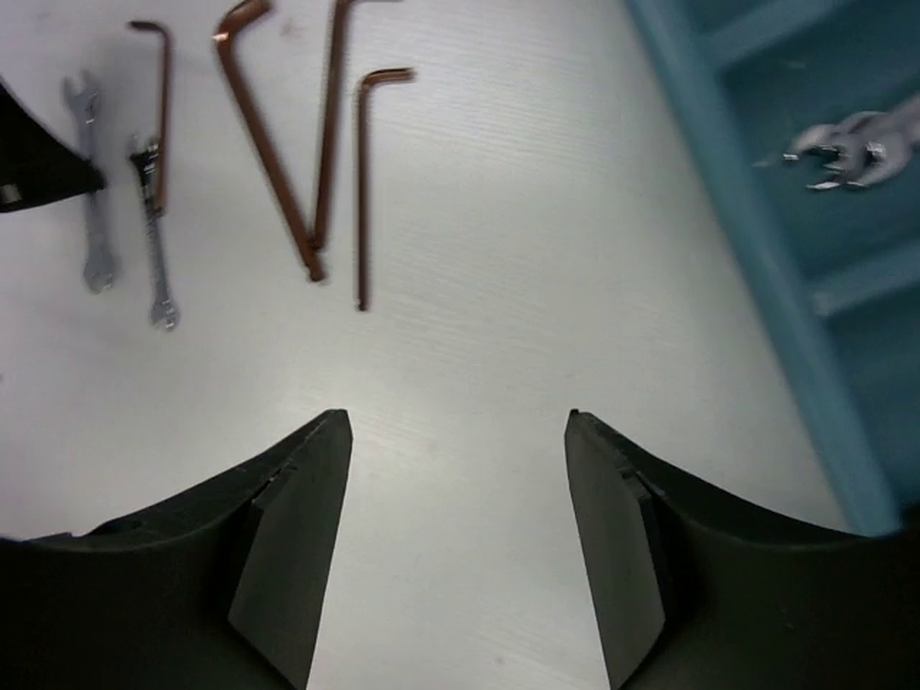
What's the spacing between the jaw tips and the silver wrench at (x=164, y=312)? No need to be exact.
13 inches
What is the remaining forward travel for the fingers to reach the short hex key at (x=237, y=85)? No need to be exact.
11 inches
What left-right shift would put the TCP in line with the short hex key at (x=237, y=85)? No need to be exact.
left 5 inches
